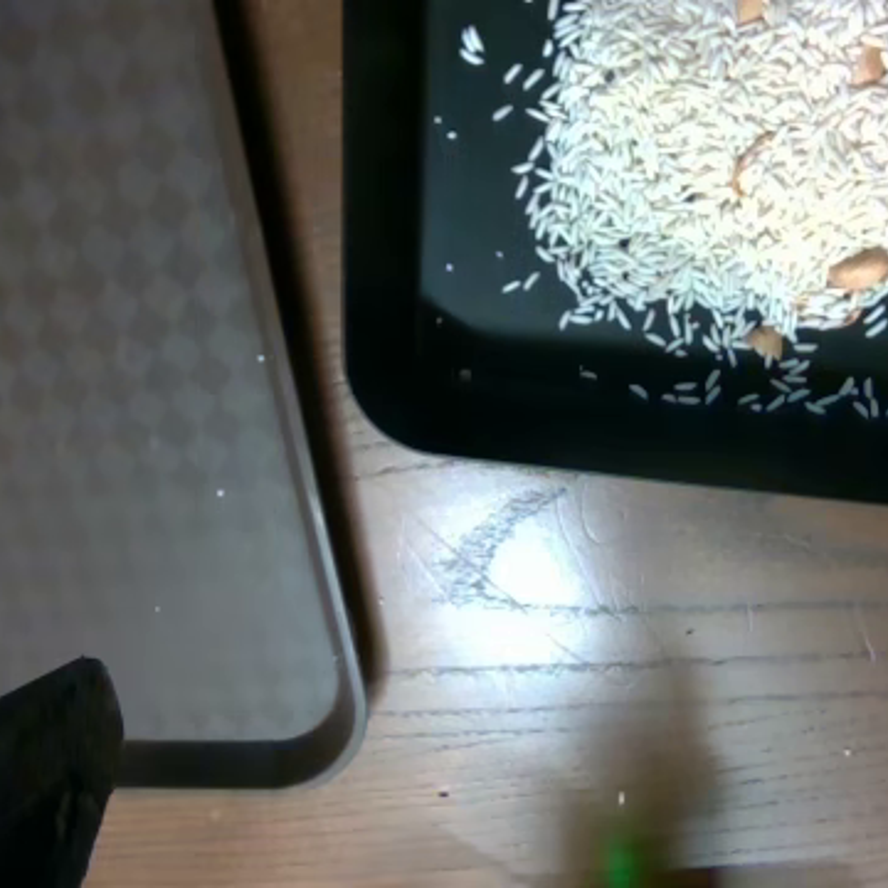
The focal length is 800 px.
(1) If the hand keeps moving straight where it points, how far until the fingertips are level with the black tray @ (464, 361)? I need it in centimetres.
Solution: 16.4 centimetres
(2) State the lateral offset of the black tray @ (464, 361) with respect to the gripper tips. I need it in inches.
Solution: left by 0.5 inches
